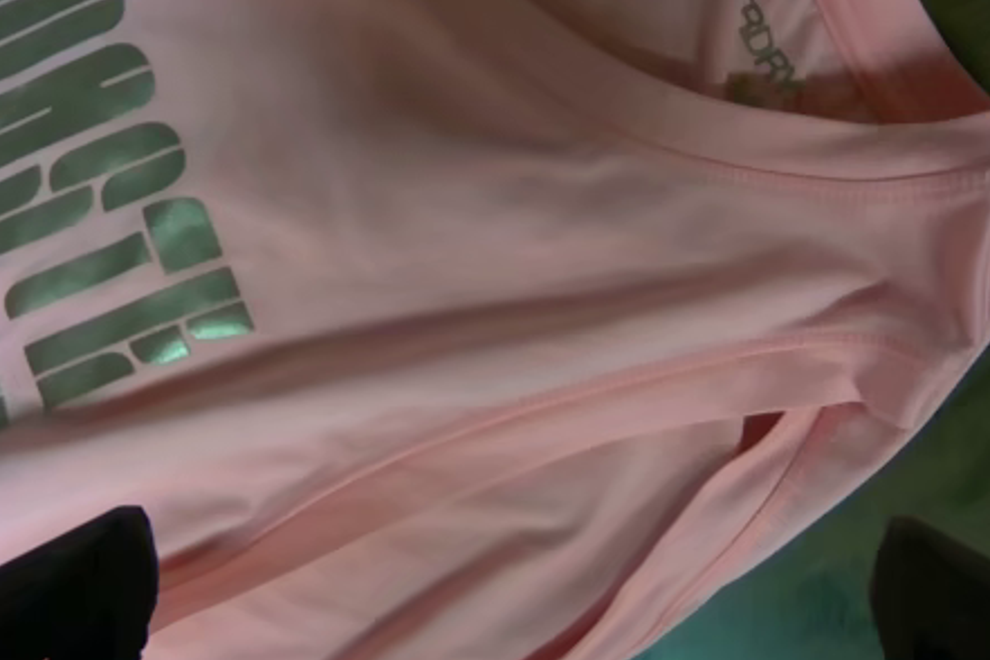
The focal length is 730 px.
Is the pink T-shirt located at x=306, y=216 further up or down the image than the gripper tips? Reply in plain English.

The pink T-shirt located at x=306, y=216 is further up in the image.

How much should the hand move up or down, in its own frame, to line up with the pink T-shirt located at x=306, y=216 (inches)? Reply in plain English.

In the gripper frame, the vertical correction needed to align with the pink T-shirt located at x=306, y=216 is 0.4 inches up.

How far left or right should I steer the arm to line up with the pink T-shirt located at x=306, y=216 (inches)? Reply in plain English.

Relative to the jaws, the side-to-side position of the pink T-shirt located at x=306, y=216 is 2.2 inches left.

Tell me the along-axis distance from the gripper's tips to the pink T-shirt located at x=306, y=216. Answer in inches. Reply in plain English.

To be level with the pink T-shirt located at x=306, y=216, the gripper must still advance 4.6 inches.

